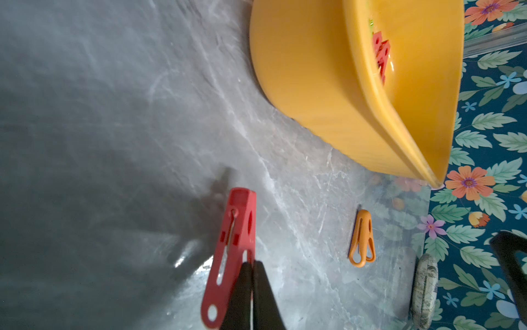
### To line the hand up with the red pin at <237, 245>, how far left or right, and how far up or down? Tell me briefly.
Approximately 0.8 cm to the left and 2.1 cm up.

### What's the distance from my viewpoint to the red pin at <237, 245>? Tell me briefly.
Depth: 8.2 cm.

